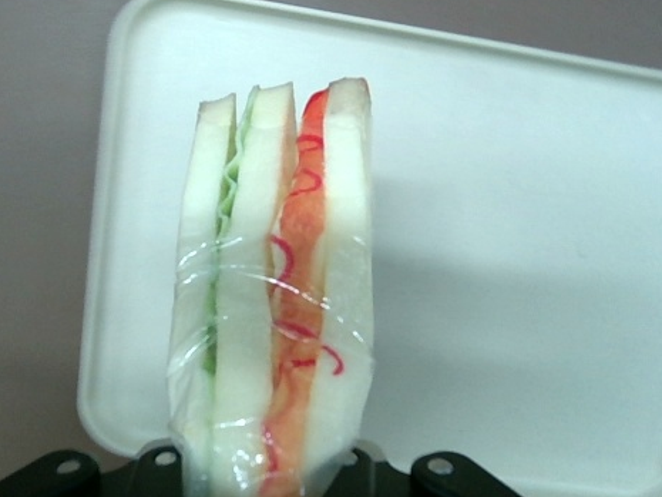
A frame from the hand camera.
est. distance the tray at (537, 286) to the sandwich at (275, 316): 255 mm
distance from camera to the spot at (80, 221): 309 mm
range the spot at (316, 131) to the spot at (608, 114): 248 mm
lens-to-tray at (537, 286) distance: 332 mm
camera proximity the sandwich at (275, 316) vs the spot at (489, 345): the sandwich at (275, 316)
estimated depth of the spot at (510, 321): 334 mm
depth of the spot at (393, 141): 311 mm
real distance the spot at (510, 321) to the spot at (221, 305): 256 mm
